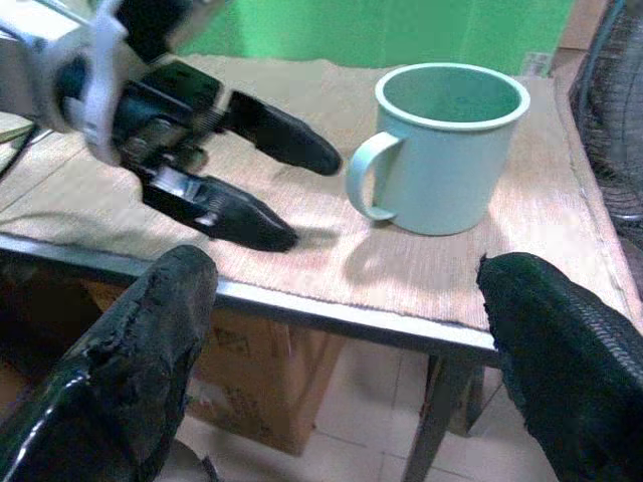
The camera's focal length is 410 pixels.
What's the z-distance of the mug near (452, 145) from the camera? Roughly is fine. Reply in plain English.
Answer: 213 millimetres or so.
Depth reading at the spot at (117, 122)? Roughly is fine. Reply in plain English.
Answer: I'd estimate 180 millimetres.
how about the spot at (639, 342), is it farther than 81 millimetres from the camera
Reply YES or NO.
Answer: NO
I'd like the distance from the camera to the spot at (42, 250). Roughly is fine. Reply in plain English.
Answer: About 268 millimetres from the camera.
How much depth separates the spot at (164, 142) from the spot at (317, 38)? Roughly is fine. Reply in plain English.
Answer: Around 275 millimetres deeper.
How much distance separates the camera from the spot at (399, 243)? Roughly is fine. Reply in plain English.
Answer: The camera is 258 millimetres from the spot at (399, 243).
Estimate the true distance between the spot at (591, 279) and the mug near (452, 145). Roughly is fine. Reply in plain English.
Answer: I get 112 millimetres.
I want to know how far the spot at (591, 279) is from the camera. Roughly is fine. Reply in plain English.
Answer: Somewhere near 228 millimetres.
